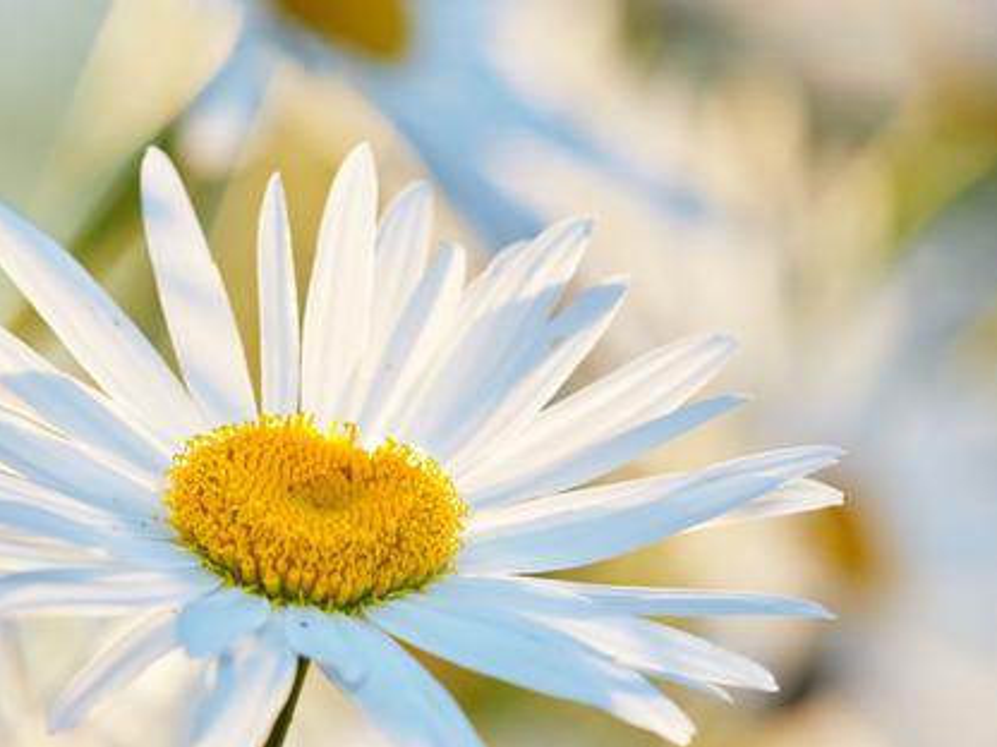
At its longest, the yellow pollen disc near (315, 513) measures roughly 2 centimetres.
